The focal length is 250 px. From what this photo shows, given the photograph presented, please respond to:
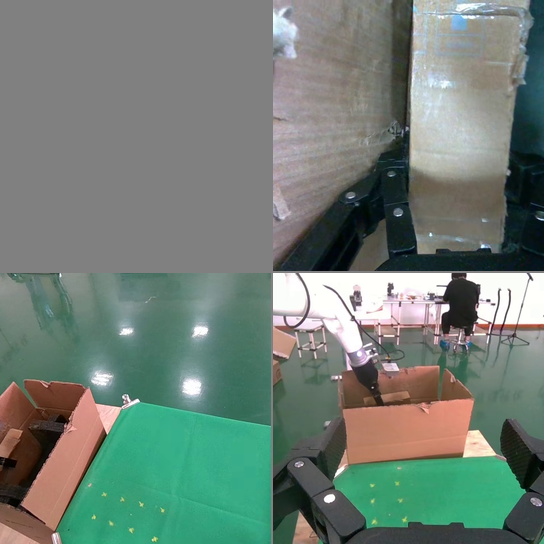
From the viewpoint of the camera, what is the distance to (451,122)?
11.7 centimetres

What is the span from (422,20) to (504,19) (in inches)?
1.43

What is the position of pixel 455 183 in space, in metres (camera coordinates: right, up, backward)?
(0.024, -0.024, -0.121)

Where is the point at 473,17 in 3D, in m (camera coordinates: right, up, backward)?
(0.029, 0.053, -0.108)

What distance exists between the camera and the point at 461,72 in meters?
0.112

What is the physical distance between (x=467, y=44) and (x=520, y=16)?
0.083 feet

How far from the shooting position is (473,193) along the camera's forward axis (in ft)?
0.395

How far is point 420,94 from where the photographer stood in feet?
0.387

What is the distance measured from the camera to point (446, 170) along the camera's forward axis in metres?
0.121

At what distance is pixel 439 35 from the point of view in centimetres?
11.2

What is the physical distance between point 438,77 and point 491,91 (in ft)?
0.084

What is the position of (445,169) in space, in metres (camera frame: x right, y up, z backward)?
(0.019, -0.017, -0.121)

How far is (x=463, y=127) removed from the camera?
116 millimetres

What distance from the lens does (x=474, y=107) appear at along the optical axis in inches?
4.48

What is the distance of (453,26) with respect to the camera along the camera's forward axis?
0.110 metres

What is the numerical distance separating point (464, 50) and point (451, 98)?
23mm

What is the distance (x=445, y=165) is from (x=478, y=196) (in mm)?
23

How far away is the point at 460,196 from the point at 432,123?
0.129 feet
